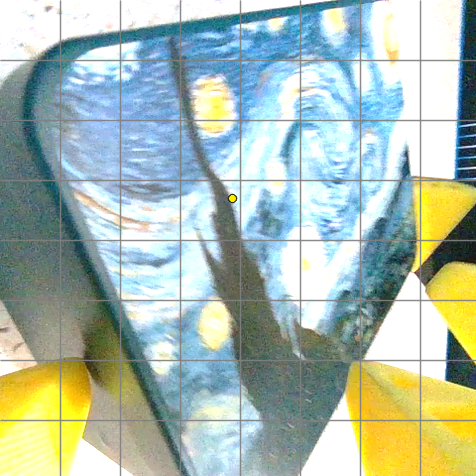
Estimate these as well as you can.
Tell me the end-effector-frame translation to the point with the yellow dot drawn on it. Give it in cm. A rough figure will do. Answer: 0 cm to the right, 4 cm up and 1 cm forward to get there.
